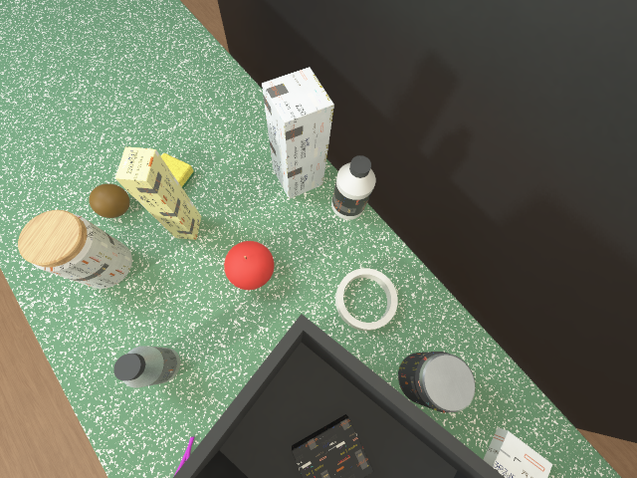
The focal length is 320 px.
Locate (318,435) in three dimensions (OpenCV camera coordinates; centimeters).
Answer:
(0.1, 26.1, 42.8)

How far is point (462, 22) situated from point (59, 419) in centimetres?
161.3

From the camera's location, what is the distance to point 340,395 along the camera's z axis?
0.473 metres

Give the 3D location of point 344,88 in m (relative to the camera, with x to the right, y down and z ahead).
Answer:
(0.070, -0.402, 0.858)

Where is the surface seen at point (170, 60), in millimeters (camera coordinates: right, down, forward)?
(-313, -378, 681)

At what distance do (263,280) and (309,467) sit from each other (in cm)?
25.2

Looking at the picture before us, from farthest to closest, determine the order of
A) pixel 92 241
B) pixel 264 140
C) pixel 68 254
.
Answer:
pixel 264 140 > pixel 92 241 > pixel 68 254

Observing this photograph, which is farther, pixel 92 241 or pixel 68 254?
pixel 92 241

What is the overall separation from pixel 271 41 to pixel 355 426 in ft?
3.526

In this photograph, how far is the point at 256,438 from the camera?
44.8cm

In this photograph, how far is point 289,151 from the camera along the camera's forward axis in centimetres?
45.3

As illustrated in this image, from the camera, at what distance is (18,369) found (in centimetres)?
116.8

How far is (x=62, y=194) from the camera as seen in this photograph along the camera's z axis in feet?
1.841

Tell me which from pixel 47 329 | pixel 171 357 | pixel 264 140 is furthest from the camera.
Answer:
pixel 264 140

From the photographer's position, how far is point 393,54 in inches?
26.00

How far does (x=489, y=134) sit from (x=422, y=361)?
43.1 centimetres

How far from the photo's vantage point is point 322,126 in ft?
1.442

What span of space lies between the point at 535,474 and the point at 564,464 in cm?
6.9

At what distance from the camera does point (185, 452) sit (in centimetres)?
43.7

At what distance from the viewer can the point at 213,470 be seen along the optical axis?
38.0cm

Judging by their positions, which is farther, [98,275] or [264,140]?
[264,140]

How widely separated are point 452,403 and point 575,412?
0.792 m

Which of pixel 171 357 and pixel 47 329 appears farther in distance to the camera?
pixel 47 329
